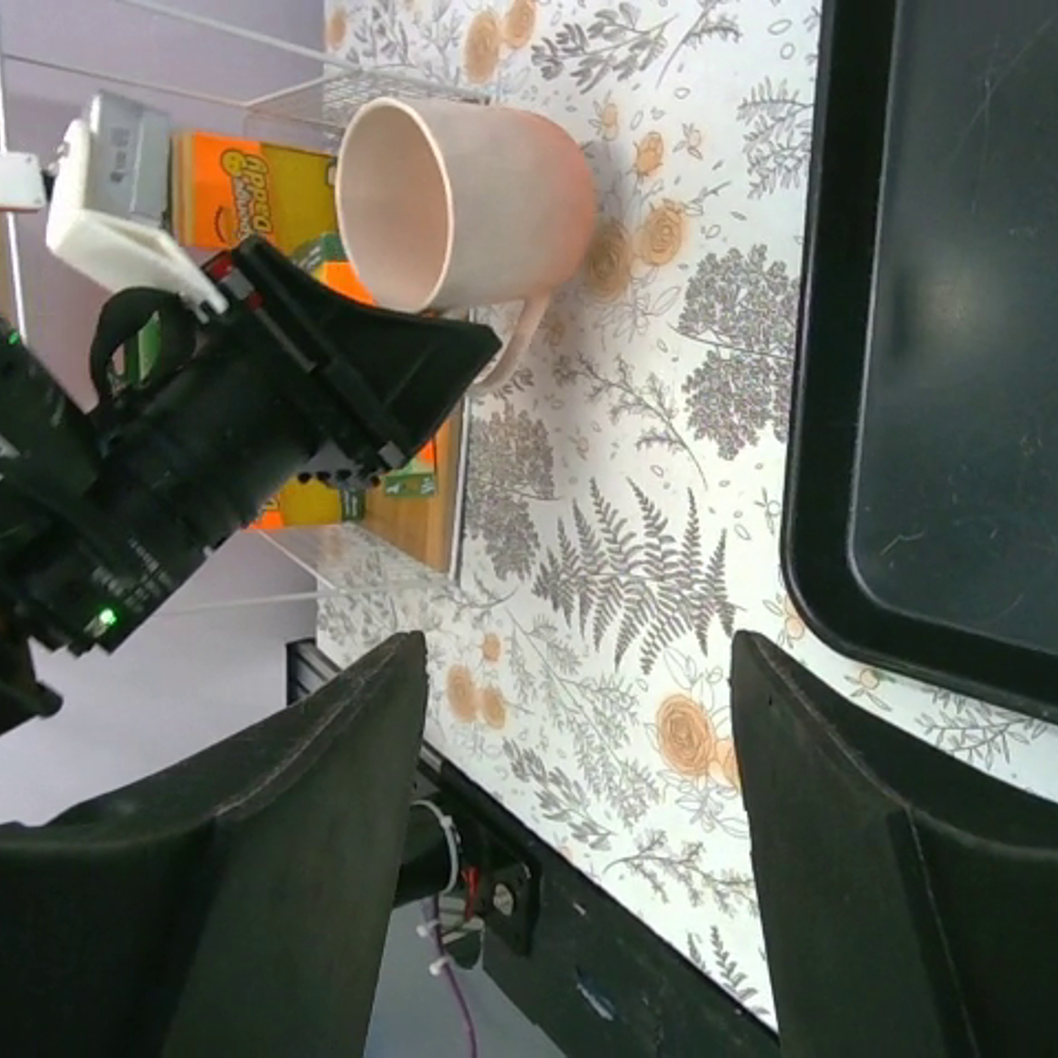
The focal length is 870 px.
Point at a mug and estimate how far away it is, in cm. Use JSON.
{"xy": [463, 199], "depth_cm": 34.5}
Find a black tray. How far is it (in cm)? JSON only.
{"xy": [1037, 486], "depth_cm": 27.9}
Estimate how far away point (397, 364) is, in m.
0.356
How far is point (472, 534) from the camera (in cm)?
55.9
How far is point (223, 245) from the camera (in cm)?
57.1
